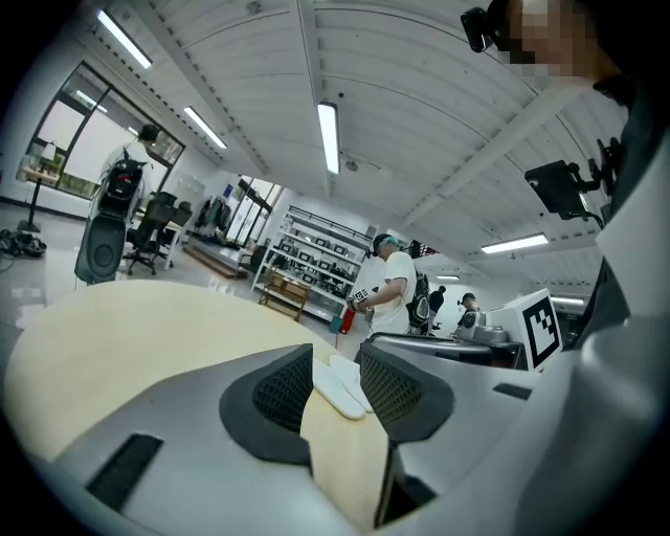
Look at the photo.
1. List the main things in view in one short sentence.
There are gripper jaws, a pale tabletop, white flat items, people, backpacks, an office chair, shelves, windows and ceiling lights.
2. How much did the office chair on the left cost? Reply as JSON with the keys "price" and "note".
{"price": null, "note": "The photo can't show what the chair cost."}
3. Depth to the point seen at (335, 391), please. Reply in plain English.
It's 0.41 meters away.
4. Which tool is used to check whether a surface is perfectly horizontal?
A spirit level
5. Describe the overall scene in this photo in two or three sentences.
A wide-angle view from a gripper shows a large indoor workspace with a white ceiling and bright strip lights. Its grey and black jaws are over a pale, rounded tabletop with white, flat, rounded items between them. Several people are around the room, and shelving stands in the background.
